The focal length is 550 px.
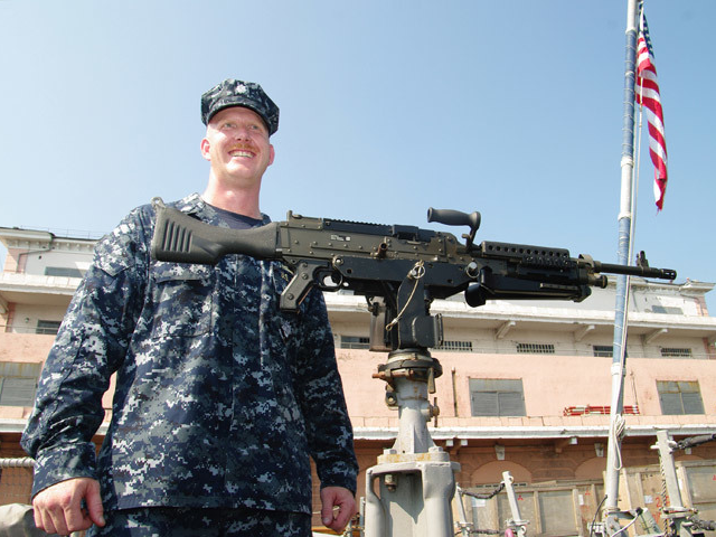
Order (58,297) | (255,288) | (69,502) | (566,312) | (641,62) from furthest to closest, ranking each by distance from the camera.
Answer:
(566,312) → (58,297) → (641,62) → (255,288) → (69,502)

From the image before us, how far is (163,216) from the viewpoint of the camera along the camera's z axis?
2.69m

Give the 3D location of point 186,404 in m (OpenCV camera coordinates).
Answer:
(-0.69, 0.55, 2.21)

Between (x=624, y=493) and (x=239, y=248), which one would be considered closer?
(x=239, y=248)

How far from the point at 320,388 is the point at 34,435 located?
1325 mm

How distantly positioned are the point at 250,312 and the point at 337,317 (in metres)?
22.8

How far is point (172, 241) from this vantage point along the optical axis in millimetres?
2591

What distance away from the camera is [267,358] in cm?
252

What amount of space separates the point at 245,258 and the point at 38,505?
4.62 feet

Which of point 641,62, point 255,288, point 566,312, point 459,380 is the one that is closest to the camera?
point 255,288

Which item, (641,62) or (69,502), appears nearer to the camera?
(69,502)

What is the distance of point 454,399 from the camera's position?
745 inches

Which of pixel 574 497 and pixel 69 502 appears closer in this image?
pixel 69 502

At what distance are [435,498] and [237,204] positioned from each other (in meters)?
1.87

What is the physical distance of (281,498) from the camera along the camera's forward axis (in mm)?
2216

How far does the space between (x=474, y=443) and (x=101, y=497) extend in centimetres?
1726

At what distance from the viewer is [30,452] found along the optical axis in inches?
82.6

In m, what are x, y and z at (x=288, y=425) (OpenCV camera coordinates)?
(-0.31, 0.70, 2.43)

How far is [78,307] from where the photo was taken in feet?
7.68

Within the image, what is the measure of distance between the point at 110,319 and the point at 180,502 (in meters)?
0.84

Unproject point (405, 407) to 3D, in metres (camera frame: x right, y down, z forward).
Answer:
(0.23, 0.66, 2.61)

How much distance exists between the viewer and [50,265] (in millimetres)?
25041

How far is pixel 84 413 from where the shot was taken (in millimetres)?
2157
